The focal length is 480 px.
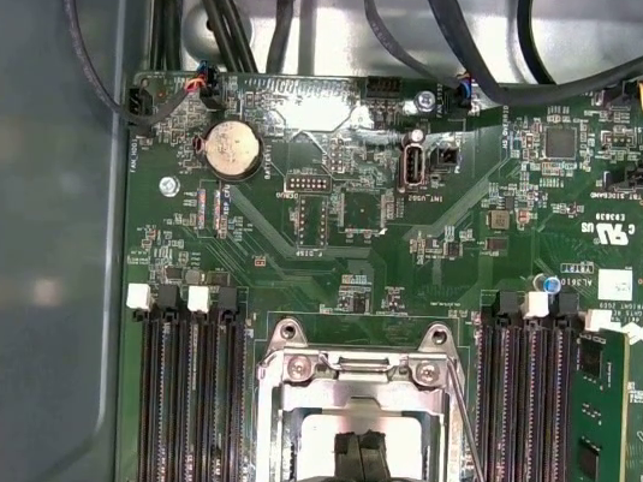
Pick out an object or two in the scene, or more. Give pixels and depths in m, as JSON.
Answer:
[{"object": "cpu", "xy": [315, 440], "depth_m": 0.168}]

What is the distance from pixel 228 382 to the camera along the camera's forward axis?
0.175m

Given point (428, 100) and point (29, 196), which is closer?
point (29, 196)

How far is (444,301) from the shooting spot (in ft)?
0.584

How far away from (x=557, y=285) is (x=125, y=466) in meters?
0.172

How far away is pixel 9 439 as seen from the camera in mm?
121

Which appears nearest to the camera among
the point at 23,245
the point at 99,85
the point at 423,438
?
the point at 23,245

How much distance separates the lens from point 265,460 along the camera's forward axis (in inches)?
6.84

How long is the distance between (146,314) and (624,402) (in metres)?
0.159

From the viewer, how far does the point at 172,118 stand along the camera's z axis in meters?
0.183

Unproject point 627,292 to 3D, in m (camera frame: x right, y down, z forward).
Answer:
(0.117, 0.020, 0.177)

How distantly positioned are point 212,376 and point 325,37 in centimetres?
14.2

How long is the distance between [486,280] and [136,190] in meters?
0.136

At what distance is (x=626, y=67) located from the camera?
17.0cm

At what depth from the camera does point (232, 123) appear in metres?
0.176

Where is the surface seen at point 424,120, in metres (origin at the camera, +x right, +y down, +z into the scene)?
(0.039, -0.046, 0.181)

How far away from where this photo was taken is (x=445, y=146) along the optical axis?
17.3 cm

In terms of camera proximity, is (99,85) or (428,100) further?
(428,100)
